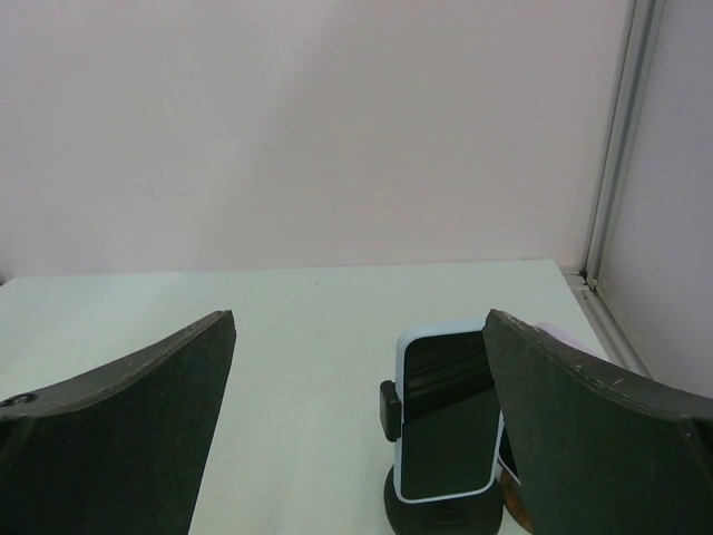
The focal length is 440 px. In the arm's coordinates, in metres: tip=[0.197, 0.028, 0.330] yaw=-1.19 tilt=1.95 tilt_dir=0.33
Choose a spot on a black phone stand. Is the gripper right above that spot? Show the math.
Black phone stand: pixel (471, 515)
Where the gripper would land: below the picture
Gap right in the picture ≈ 0.069 m
Gap up in the picture ≈ 0.110 m
Picture right, in the arm's axes = (cos(yaw), sin(yaw)) = (cos(-1.19), sin(-1.19)) = (0.372, -0.928)
Picture up, in the arm's axes = (-sin(yaw), cos(yaw)) = (0.928, 0.372)
Move = gap right × picture right + gap up × picture up = 0.069 × (0.372, -0.928) + 0.110 × (0.928, 0.372) = (0.128, -0.023) m
Target = tip + move = (0.197, 0.028) + (0.128, -0.023) = (0.325, 0.005) m
Length of the move = √(0.128² + (-0.023)²) = 0.130 m
Lined up (within 0.02 m)? 0.130 ≥ 0.02, so no
